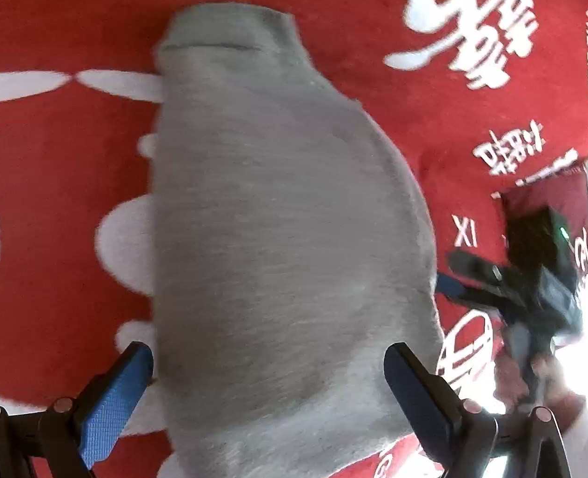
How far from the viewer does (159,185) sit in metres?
0.120

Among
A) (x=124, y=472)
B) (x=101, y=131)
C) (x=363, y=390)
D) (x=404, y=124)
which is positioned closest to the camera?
(x=124, y=472)

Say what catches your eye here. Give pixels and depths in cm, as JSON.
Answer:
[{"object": "red cloth", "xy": [43, 242], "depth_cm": 10.0}, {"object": "folded grey garment", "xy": [284, 261], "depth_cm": 13.3}]

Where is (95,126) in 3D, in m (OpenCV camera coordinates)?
(-0.111, -0.068, 0.127)

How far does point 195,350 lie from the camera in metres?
0.106

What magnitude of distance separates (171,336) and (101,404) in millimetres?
46

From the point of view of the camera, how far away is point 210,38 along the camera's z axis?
13.4 centimetres

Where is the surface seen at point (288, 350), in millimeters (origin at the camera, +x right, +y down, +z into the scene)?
(-2, 50, 123)

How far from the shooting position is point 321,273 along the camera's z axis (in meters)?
0.144

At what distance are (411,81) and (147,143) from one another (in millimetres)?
228

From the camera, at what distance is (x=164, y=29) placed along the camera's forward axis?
0.146m

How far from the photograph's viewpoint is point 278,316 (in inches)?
4.88

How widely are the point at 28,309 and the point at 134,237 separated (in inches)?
2.70

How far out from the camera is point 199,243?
11.6 centimetres

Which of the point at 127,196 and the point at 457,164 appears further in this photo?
the point at 457,164

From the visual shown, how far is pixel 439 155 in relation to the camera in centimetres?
39.8

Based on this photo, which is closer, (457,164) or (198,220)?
(198,220)

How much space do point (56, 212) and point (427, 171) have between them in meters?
0.447
